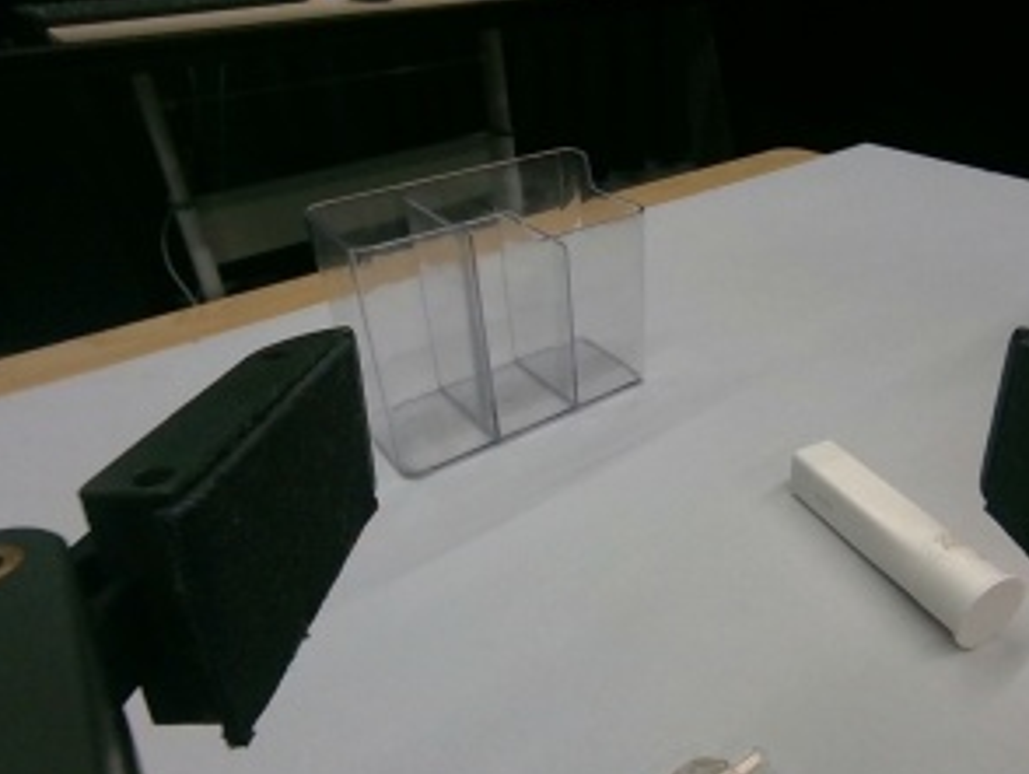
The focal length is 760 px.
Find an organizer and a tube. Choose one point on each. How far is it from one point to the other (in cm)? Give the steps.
Organizer: pixel (481, 323), depth ~ 30.2 cm
Tube: pixel (908, 541), depth ~ 24.8 cm
Difference in the image plane ~ 16.8 cm
Depth difference = 30.2 - 24.8 = 5.4 cm
Distance = sqrt(difference in the image plane**2 + depth difference**2) = sqrt(16.8**2 + 5.4**2) = 17.6 cm
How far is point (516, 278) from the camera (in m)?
0.305
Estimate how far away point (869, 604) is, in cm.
25.4
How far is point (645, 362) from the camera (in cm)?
39.5
